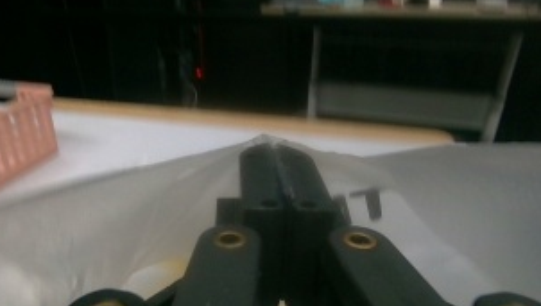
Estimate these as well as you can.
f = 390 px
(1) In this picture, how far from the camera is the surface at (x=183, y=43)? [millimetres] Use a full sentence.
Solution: Relative to the camera, the surface at (x=183, y=43) sits at a depth of 2013 millimetres.
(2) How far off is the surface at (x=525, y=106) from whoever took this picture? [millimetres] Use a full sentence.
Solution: Relative to the camera, the surface at (x=525, y=106) sits at a depth of 1846 millimetres.
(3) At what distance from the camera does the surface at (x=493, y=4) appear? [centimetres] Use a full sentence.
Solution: The surface at (x=493, y=4) lies at roughly 124 centimetres from the camera.
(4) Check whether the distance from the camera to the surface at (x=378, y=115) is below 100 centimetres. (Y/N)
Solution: N
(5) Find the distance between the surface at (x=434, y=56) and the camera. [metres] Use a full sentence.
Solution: The estimated depth of the surface at (x=434, y=56) from the camera is 1.64 metres.
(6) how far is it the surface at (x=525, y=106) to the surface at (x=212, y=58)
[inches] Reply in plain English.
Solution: Straight-line distance, the surface at (x=525, y=106) to the surface at (x=212, y=58): 60 inches.
